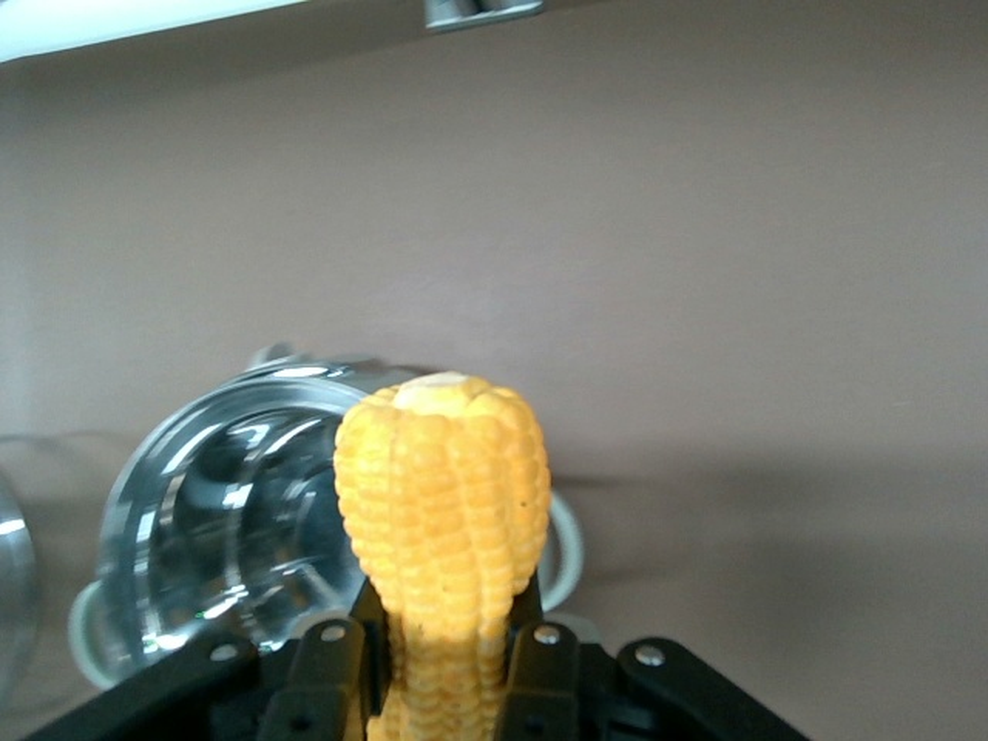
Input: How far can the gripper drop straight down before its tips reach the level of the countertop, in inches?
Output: The drop is 10.1in.
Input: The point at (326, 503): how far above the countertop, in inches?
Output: It's 1.8in up.
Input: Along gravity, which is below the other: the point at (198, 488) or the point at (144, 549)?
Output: The point at (198, 488) is lower.
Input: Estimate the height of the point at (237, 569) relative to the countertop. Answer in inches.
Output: It's 2.5in up.
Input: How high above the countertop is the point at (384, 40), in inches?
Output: It's 0.0in up.
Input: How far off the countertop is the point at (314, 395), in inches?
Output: It's 4.9in up.
